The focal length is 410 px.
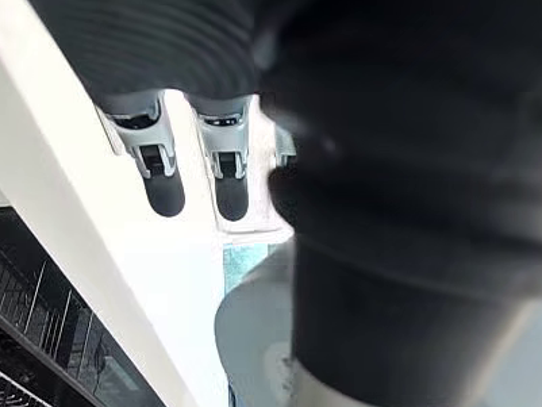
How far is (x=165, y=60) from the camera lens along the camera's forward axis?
0.086 metres

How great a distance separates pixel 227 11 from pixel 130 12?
1.8 centimetres

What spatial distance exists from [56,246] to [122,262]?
0.289 ft

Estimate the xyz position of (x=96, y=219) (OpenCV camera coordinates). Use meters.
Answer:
(-0.133, 0.014, 0.332)

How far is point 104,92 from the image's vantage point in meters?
0.104

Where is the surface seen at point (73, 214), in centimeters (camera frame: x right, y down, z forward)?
(-13.8, 0.9, 30.5)

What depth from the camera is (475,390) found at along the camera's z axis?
2.44 inches

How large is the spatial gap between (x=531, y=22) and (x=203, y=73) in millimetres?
59

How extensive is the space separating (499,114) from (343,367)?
41 mm

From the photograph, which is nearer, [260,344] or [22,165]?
[260,344]

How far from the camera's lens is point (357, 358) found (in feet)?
0.194

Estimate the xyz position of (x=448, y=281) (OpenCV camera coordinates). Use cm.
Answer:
(2.3, 1.0, 5.2)

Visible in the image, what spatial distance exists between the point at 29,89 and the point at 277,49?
253 mm

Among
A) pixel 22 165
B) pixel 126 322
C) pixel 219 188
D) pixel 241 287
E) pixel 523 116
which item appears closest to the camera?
pixel 523 116

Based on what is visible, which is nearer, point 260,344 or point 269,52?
point 269,52

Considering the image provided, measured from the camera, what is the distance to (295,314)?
0.069m

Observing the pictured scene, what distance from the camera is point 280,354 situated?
11.2cm

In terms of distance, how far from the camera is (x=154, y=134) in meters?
0.142

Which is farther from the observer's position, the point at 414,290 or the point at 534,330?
the point at 534,330

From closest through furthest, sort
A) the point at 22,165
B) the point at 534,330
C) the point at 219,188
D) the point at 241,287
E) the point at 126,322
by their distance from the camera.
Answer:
1. the point at 534,330
2. the point at 241,287
3. the point at 219,188
4. the point at 22,165
5. the point at 126,322

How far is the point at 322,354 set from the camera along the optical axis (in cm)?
6.3

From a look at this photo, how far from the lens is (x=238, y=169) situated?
18.0 centimetres
